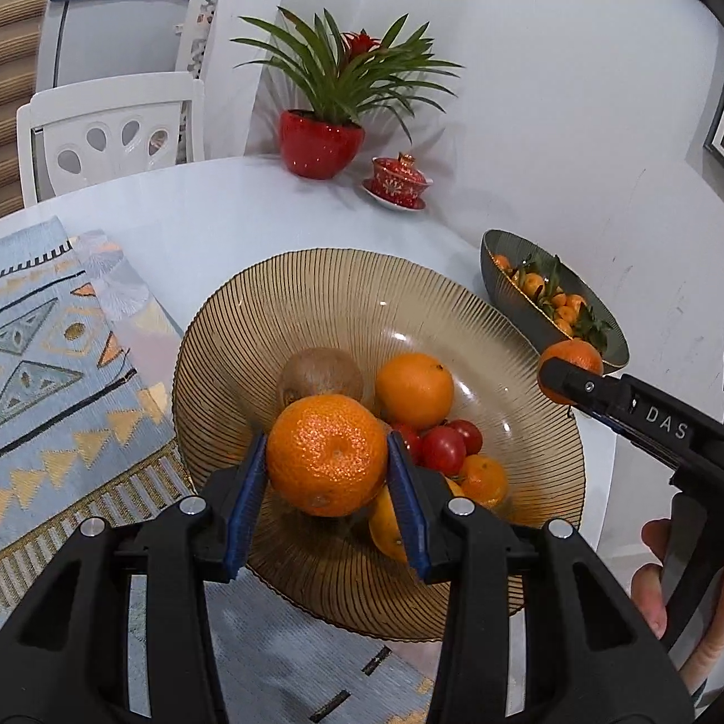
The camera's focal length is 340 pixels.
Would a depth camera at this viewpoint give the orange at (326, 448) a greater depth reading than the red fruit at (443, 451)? No.
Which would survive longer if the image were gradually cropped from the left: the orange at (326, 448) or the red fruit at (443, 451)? The red fruit.
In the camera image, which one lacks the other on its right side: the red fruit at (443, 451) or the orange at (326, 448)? The red fruit.
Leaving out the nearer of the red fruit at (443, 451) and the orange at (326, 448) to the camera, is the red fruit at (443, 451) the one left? Yes.
